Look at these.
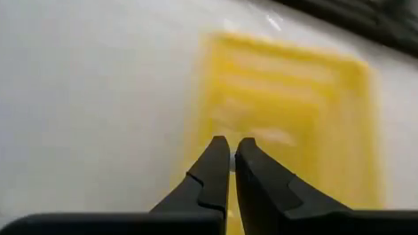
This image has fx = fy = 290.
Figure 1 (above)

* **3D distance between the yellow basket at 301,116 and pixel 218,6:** 13.0 cm.
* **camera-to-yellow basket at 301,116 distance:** 23.2 cm.
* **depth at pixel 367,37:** 27.2 cm.
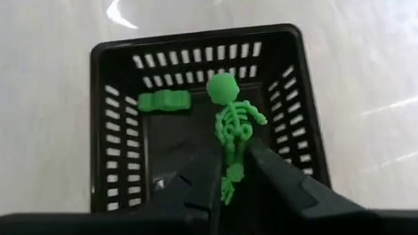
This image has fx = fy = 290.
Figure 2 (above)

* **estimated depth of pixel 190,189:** 6.8 cm.
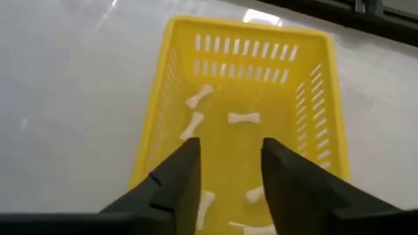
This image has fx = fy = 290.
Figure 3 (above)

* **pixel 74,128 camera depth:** 22.0 cm.
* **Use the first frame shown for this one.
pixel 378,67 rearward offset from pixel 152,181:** 5.5 cm.
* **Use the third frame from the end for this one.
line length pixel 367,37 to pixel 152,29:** 20.3 cm.
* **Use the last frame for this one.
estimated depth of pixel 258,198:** 19.8 cm.
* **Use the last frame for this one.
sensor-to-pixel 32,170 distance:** 20.5 cm.
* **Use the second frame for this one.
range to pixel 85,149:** 19.3 cm.
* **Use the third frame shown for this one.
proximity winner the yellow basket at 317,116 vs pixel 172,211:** Pixel 172,211.
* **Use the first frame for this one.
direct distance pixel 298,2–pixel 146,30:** 14.7 cm.
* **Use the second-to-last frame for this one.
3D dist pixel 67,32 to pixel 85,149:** 9.0 cm.
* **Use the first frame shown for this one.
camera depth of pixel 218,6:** 27.0 cm.
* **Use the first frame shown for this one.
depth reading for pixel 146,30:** 25.2 cm.
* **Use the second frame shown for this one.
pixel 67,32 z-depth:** 21.2 cm.
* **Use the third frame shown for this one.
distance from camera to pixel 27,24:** 26.2 cm.
